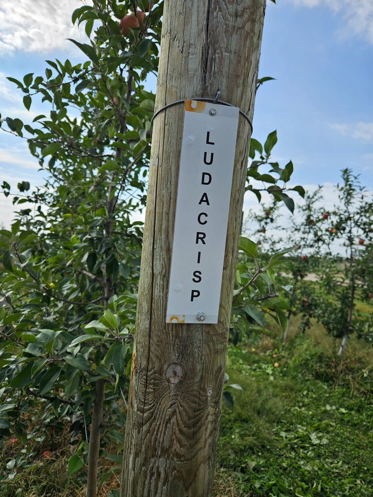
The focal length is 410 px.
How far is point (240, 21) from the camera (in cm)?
58.0
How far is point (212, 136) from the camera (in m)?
0.578
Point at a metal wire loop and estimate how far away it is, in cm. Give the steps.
Pixel: (199, 100)
Edges: (155, 112), (239, 108)
Size in the image = √((239 − 155)² + (112 − 108)²) = 84 px
Real size ≈ 11.9 cm
Depth = focal length × real size ÷ size in the image = 410 × 11.9 ÷ 84 = 58.1 cm
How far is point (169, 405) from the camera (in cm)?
58.9
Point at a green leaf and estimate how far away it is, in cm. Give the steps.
Pixel: (85, 339)
Edges: (70, 343), (104, 337)
Size in the image = √((104 − 70)² + (343 − 337)²) = 35 px
Real size ≈ 6.4 cm
Depth = focal length × real size ÷ size in the image = 410 × 6.4 ÷ 35 = 75.0 cm
